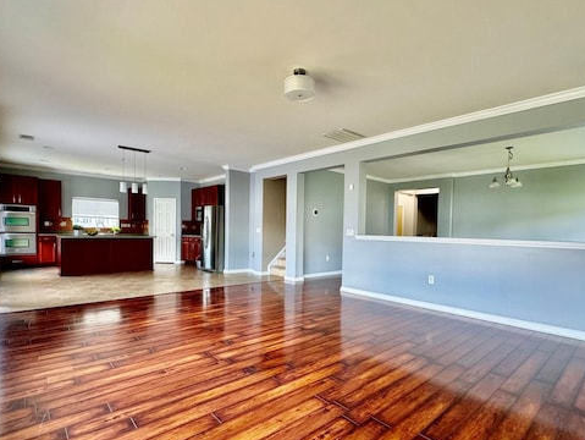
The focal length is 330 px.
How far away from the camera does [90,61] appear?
307 centimetres

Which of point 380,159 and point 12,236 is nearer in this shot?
point 380,159

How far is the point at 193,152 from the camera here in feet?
21.5

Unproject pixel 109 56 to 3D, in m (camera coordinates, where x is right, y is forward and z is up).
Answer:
(-1.55, 2.98, 1.37)

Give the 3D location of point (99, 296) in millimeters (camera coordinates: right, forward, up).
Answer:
(-2944, 5111, -1194)

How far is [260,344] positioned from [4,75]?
141 inches

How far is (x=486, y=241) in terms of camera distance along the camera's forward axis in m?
4.00

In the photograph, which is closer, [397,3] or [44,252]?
[397,3]

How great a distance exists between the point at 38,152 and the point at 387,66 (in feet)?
23.6

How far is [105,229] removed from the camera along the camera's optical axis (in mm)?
8649

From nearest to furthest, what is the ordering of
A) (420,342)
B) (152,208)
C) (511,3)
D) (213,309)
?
(511,3) → (420,342) → (213,309) → (152,208)

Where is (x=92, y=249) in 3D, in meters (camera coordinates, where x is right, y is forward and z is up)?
(-4.30, 7.28, -0.68)

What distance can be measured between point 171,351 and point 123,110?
10.1 ft

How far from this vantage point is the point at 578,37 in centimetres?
243

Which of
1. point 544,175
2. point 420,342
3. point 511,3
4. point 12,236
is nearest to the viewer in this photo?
point 511,3

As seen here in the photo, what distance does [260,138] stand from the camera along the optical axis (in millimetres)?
5430

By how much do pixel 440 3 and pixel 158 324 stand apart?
3842 millimetres

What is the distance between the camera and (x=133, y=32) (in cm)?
261

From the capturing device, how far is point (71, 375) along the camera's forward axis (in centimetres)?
239

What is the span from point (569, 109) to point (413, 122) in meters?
1.62

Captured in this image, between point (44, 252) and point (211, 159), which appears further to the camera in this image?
point (44, 252)

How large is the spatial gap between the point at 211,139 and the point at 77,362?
3853 millimetres

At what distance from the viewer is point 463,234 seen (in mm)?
7597
